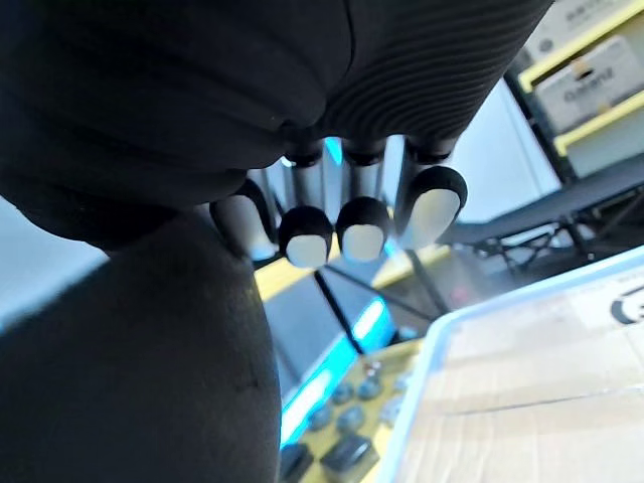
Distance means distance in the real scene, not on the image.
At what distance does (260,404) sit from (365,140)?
0.241ft

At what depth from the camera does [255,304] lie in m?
0.088

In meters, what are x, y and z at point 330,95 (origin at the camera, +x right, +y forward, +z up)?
(0.004, 0.068, 0.036)

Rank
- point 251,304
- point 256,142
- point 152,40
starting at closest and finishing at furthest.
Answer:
point 152,40
point 256,142
point 251,304

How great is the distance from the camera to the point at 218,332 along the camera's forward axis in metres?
0.071

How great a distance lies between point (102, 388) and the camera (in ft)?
0.166

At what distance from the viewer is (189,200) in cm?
6.9

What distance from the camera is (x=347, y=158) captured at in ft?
0.348

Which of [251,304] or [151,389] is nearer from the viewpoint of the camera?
[151,389]

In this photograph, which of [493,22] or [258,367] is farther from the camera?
[258,367]

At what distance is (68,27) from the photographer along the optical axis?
39mm

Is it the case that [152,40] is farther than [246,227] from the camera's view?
No

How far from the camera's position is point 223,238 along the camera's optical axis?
9.4 cm

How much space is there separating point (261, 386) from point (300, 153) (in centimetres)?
7.0

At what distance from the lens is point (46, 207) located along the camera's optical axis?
60mm

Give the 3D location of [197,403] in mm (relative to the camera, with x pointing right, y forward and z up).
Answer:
(-23, 61, -30)

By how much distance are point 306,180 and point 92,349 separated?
77 millimetres

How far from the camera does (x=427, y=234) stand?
10.8cm

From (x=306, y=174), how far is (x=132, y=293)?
0.065 meters

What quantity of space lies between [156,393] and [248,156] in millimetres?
50

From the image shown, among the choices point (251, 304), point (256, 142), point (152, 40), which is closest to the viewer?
point (152, 40)

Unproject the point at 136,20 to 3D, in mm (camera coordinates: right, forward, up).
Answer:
(-23, 40, 31)

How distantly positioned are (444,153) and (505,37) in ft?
0.126
